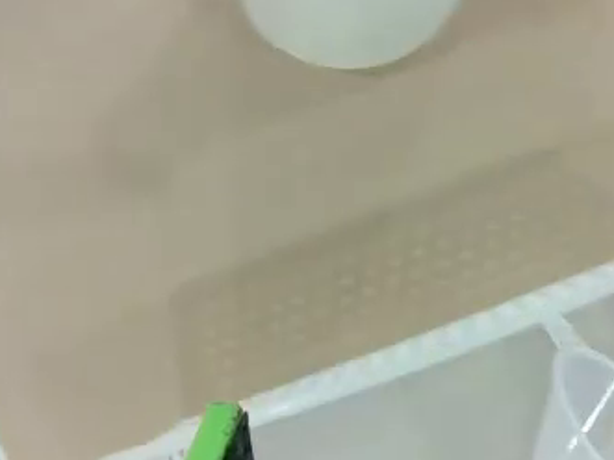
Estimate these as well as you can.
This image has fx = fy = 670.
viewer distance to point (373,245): 30.9 centimeters.
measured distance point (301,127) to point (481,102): 8.4 centimeters.
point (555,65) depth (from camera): 29.0 centimeters.
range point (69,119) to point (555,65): 24.2 centimeters.
